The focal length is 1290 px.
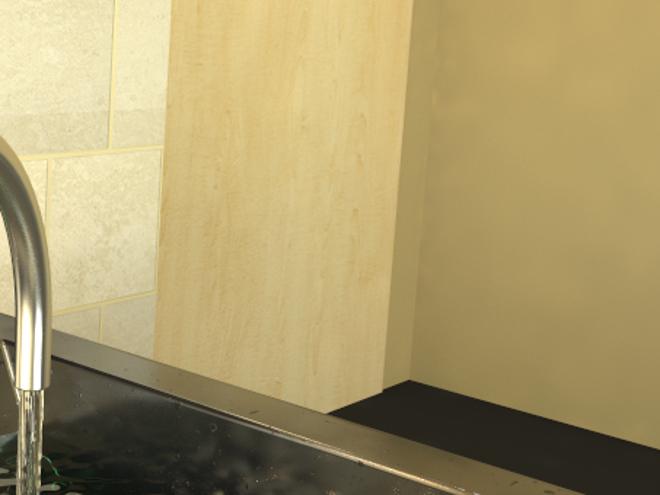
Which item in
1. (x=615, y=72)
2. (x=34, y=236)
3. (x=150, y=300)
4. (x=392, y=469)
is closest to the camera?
(x=34, y=236)

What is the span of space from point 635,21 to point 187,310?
5.04 feet

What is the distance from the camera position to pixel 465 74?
4051mm

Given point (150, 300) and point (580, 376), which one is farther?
point (580, 376)

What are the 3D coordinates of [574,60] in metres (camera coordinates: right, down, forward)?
(0.73, -0.56, 3.83)

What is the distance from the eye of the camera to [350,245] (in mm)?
3873

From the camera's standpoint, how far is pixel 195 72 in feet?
10.4

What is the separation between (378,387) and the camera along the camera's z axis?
163 inches

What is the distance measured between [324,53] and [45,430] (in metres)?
2.01

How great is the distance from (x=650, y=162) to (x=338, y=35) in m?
0.97

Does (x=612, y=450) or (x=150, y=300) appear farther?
(x=612, y=450)

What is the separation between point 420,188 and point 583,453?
983mm

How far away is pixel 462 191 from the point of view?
4108 millimetres

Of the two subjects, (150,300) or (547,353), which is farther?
(547,353)

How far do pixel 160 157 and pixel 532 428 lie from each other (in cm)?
176

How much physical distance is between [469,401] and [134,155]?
6.21 feet

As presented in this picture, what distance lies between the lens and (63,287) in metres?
2.49

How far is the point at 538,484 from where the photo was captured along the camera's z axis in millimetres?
1437

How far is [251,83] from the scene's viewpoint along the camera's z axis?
3359 millimetres

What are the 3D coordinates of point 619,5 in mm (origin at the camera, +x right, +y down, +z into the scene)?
(837, -702, 3726)

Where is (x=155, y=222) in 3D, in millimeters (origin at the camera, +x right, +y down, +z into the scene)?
(-363, -53, 2670)

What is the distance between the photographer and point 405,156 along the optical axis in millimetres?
4061

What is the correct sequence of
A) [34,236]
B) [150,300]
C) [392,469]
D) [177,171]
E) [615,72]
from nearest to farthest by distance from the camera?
1. [34,236]
2. [392,469]
3. [150,300]
4. [177,171]
5. [615,72]
